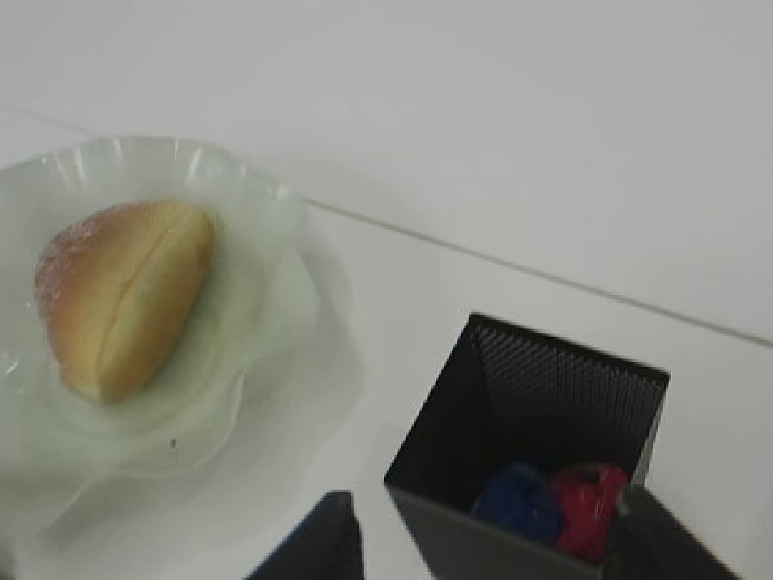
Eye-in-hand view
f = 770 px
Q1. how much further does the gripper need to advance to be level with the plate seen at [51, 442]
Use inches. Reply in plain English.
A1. The forward offset of the plate seen at [51, 442] from the gripper's fingertips along the gripper's axis is 9.2 inches.

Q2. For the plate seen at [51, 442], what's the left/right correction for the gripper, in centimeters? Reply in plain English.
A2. To line the gripper up with the plate seen at [51, 442], it needs to move 20.5 centimeters left.

